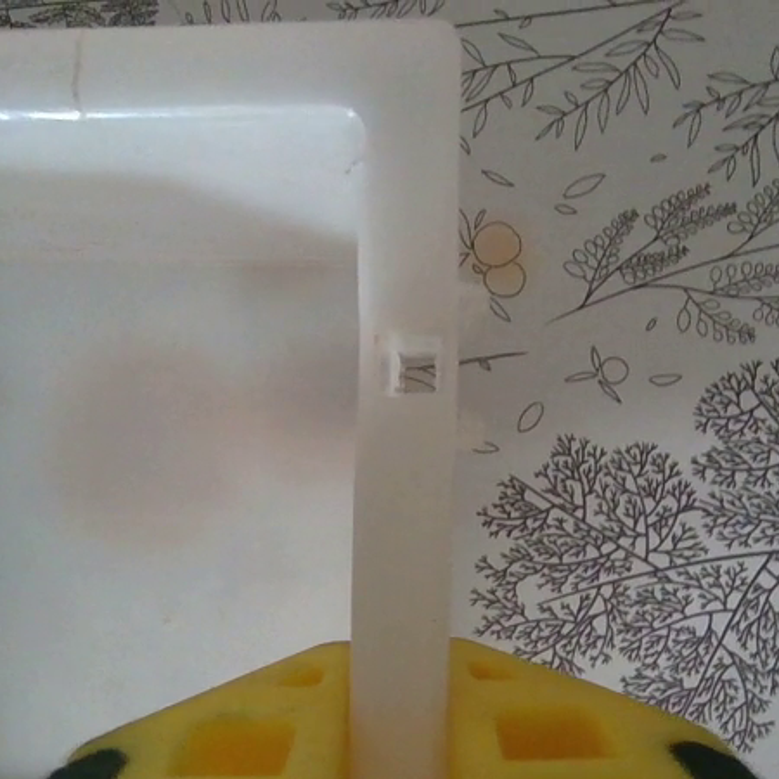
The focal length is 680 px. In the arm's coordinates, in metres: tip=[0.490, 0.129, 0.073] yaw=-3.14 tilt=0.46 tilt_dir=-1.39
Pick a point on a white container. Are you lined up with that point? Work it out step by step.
White container: pixel (141, 263)
Where the gripper would land: (394, 672)
Error right in the picture ≈ -0.058 m
Error up in the picture ≈ 0.071 m
Picture right, in the arm's axes = (cos(yaw), sin(yaw)) = (cos(-3.14), sin(-3.14)) = (-1.000, -0.002)
Picture up, in the arm's axes = (-sin(yaw), cos(yaw)) = (0.002, -1.000)
Move = error right * picture right + error up * picture up = -0.058 * (-1.000, -0.002) + 0.071 * (0.002, -1.000) = (0.058, -0.071) m
Target = tip + move = (0.490, 0.129) + (0.058, -0.071) = (0.548, 0.058) m
Distance to move = sqrt(0.058^2 + (-0.071)^2) = 0.092 m
Lined up (within 0.02 m)? 0.092 >= 0.02, so no
